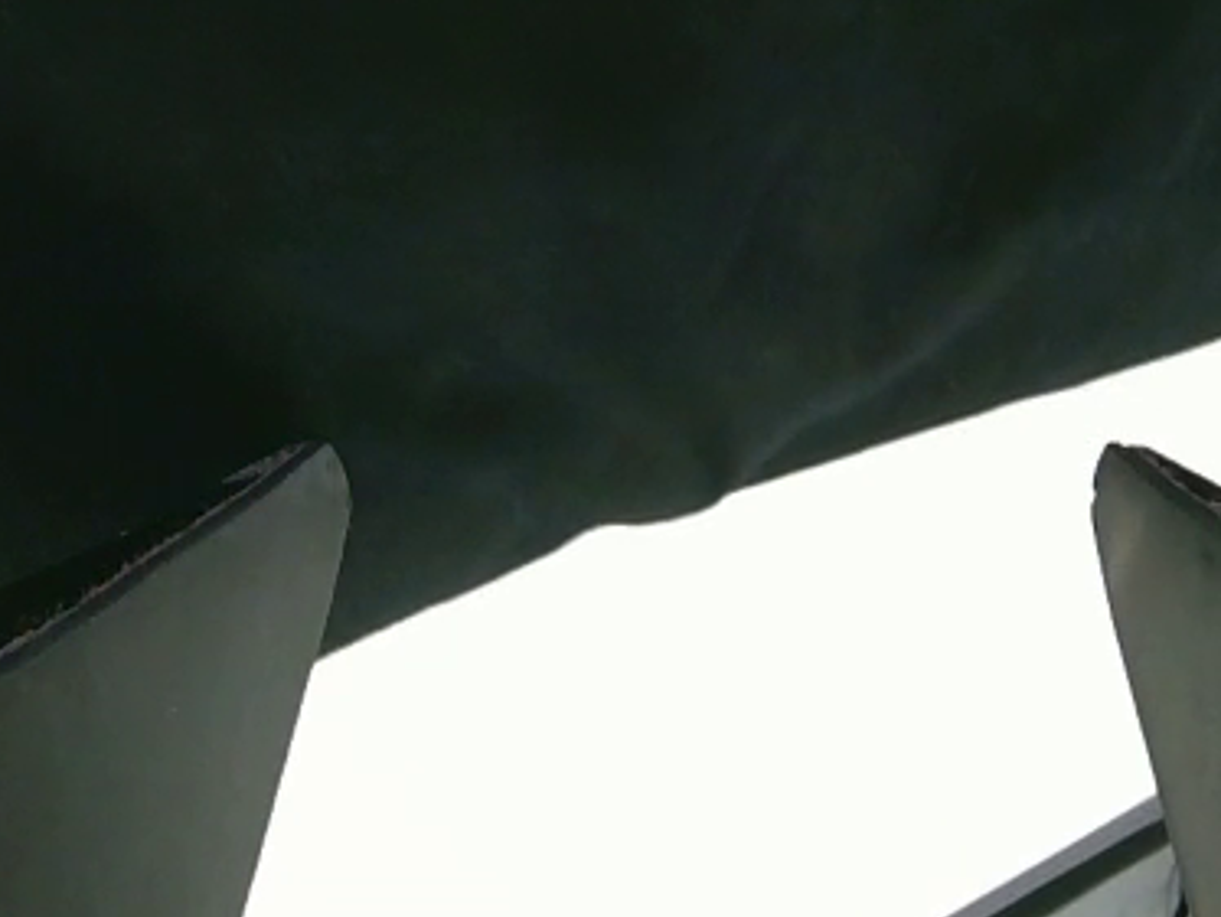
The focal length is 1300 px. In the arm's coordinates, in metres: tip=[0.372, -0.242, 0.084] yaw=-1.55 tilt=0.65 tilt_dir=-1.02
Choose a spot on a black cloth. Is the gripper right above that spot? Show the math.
Black cloth: pixel (592, 24)
Going straight down, the gripper lands at: (542, 327)
Error right in the image ≈ 0.012 m
Error up in the image ≈ 0.040 m
Image right, in the arm's axes = (cos(yaw), sin(yaw)) = (cos(-1.55), sin(-1.55)) = (0.021, -1.000)
Image up, in the arm's axes = (-sin(yaw), cos(yaw)) = (1.000, 0.021)
Move = error right × image right + error up × image up = 0.012 × (0.021, -1.000) + 0.040 × (1.000, 0.021) = (0.040, -0.011) m
Goal = tip + move = (0.372, -0.242) + (0.040, -0.011) = (0.412, -0.253) m
Distance to move = √(0.040² + (-0.011)²) = 0.041 m
Lined up (within 0.02 m)? 0.041 ≥ 0.02, so no
